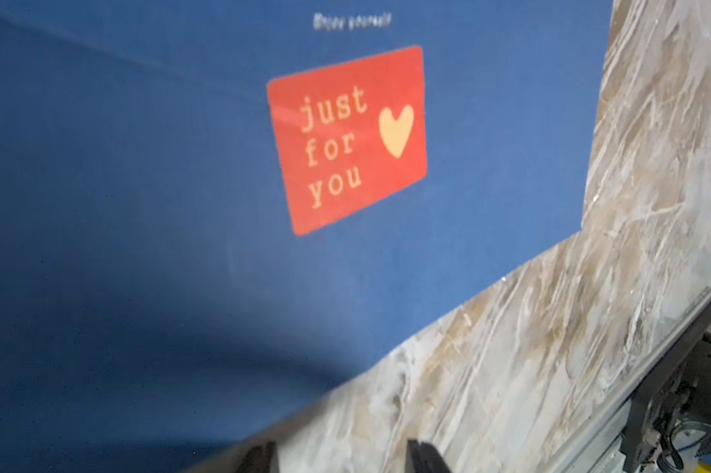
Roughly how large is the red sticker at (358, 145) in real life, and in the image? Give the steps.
Physical size ≈ 2.8 cm
Endpoints: (340, 64), (372, 204)
Size in pixels = √((372 − 340)² + (204 − 64)²) = 144 px
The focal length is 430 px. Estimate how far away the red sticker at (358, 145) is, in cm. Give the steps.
Depth = focal length × physical size ÷ size in pixels = 430 × 2.8 ÷ 144 = 8.4 cm
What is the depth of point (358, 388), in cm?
11.0
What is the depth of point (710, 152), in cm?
25.8
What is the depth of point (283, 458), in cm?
9.9
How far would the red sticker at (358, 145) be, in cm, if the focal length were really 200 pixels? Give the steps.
Depth = focal length × physical size ÷ size in pixels = 200 × 2.8 ÷ 144 = 3.9 cm
